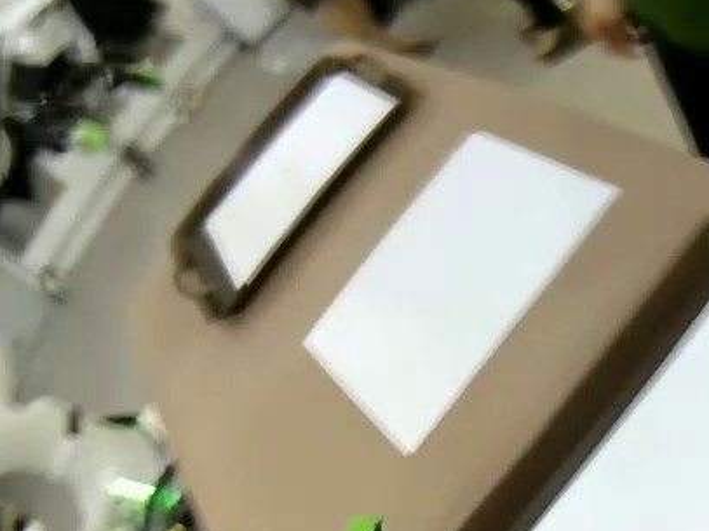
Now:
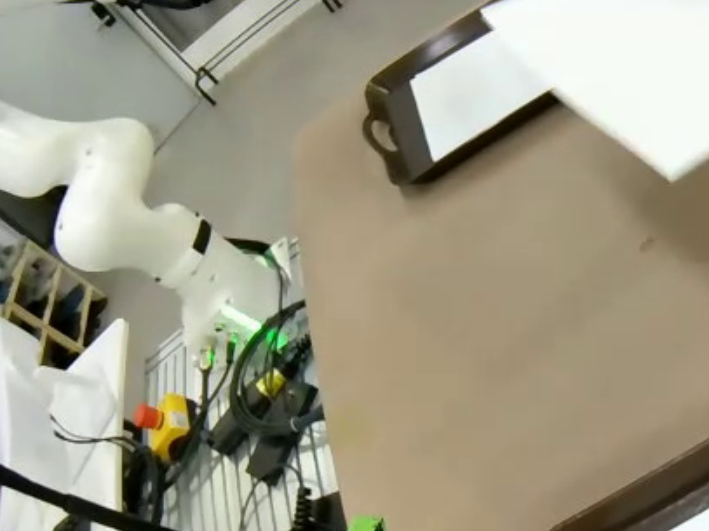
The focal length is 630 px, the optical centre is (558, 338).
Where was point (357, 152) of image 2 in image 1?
[178, 303]
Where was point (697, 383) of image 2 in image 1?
[505, 402]
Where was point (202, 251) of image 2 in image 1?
[77, 435]
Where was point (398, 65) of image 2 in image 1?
[192, 214]
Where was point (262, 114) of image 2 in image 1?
[111, 296]
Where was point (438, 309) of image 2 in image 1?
[278, 418]
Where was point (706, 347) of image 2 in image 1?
[504, 367]
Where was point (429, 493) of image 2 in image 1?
out of view
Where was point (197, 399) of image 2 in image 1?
out of view
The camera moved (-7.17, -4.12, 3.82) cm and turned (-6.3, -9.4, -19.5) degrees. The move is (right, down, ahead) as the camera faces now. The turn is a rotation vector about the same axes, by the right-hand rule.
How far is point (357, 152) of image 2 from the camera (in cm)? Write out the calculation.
Match in image 1: (178, 303)
Lens distortion: too large to triangulate
Depth ≈ 81.7 cm
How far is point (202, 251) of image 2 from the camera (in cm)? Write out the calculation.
Match in image 1: (77, 435)
Lens distortion: too large to triangulate
Depth ≈ 81.5 cm
